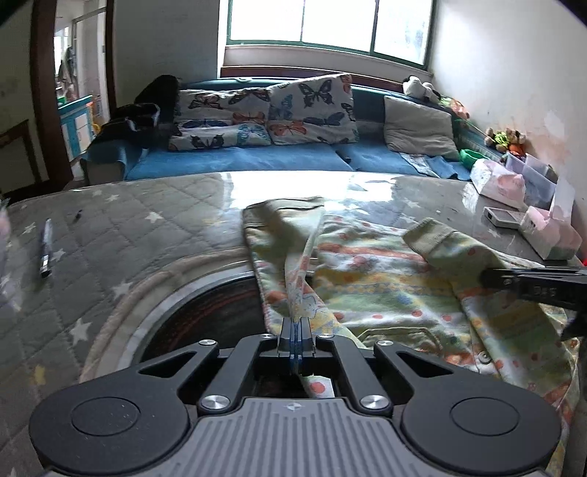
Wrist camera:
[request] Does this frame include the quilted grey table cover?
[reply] yes
